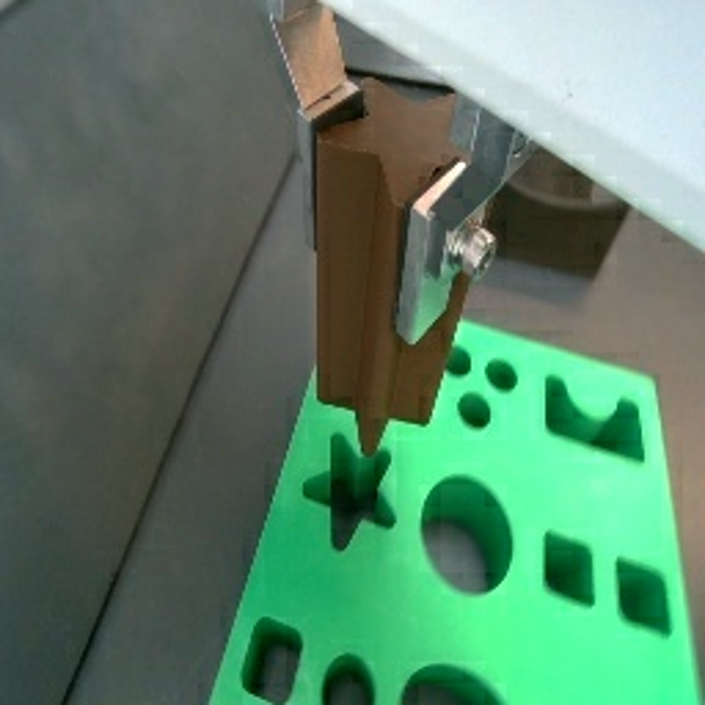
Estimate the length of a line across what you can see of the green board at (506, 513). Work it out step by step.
Actual size ≈ 23.5 cm
Edges: (271, 513), (670, 513)
Size in the image = 670 - 271 = 399 px
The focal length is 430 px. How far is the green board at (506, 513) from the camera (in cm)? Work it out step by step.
Depth = focal length * actual size / size in the image = 430 * 23.5 / 399 = 25.3 cm
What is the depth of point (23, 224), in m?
0.27
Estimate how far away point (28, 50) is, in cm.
29.4
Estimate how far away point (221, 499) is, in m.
0.30
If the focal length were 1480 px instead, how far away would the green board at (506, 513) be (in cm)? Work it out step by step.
Depth = focal length * actual size / size in the image = 1480 * 23.5 / 399 = 87.2 cm
